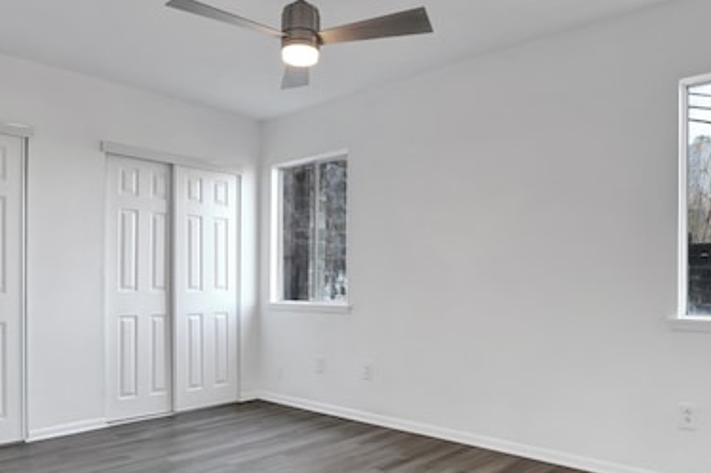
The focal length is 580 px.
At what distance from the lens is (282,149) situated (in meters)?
5.61

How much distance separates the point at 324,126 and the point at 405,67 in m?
1.09

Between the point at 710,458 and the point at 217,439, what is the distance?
124 inches

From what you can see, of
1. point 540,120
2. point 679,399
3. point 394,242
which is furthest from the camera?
point 394,242

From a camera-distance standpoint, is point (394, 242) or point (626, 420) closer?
point (626, 420)

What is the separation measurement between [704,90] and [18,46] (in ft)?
14.1

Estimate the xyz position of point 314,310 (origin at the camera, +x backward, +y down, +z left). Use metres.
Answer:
(-5.15, 0.68, 0.37)

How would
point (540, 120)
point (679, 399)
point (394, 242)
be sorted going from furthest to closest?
1. point (394, 242)
2. point (540, 120)
3. point (679, 399)

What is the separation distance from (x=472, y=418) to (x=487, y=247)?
122 cm

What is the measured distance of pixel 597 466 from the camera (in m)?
3.37

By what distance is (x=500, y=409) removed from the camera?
3.85 meters

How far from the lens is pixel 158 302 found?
4.94 metres

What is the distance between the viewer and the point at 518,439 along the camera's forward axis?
3738mm

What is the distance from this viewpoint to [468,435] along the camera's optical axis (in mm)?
3982

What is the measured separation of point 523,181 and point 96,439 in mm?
3555

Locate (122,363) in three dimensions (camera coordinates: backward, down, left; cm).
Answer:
(-464, 106, 192)

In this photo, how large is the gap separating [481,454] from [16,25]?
403 cm

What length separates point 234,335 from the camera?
545 centimetres

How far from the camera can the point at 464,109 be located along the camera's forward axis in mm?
4226

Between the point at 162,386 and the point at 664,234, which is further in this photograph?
the point at 162,386

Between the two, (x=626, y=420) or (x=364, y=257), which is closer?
(x=626, y=420)

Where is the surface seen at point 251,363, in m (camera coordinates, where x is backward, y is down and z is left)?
(-5.58, 1.27, 1.03)

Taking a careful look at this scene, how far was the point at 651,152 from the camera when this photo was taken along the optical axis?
337 centimetres
